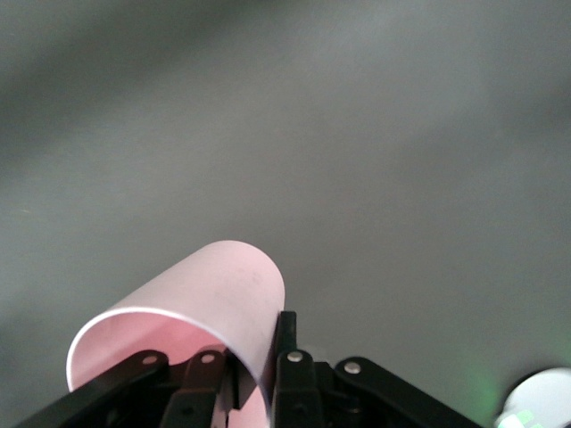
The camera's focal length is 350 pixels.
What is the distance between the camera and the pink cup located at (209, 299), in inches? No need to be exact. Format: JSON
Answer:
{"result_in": 6}
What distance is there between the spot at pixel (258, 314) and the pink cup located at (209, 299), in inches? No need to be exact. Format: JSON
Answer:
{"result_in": 1}
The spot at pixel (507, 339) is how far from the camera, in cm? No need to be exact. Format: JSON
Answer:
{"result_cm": 58}
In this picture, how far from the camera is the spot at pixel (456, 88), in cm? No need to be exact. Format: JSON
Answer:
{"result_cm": 46}
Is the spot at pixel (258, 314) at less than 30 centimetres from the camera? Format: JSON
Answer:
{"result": true}
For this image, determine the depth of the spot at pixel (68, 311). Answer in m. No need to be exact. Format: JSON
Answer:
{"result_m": 0.56}
